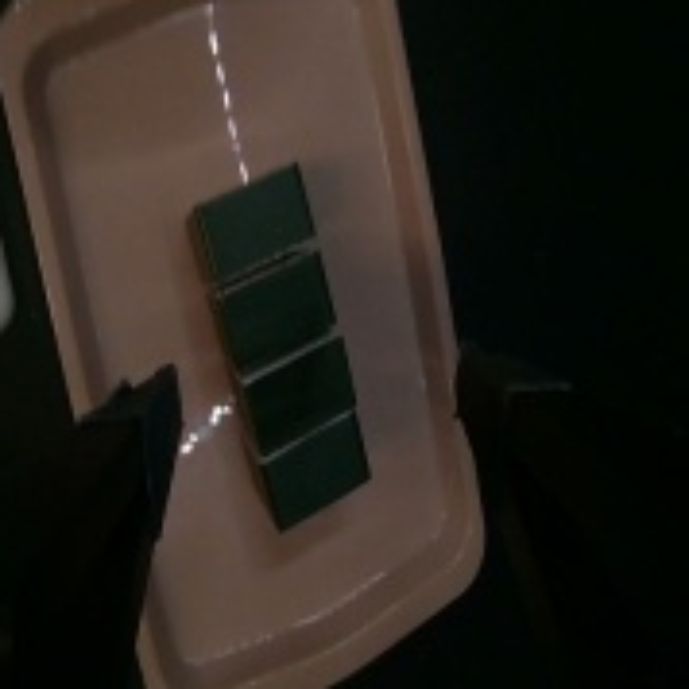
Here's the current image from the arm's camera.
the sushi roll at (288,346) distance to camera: 21cm
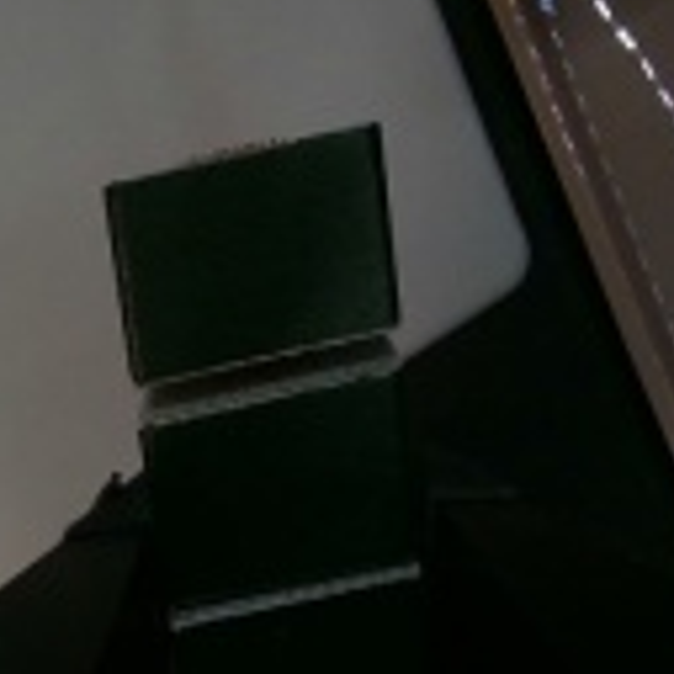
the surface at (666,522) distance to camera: 25cm
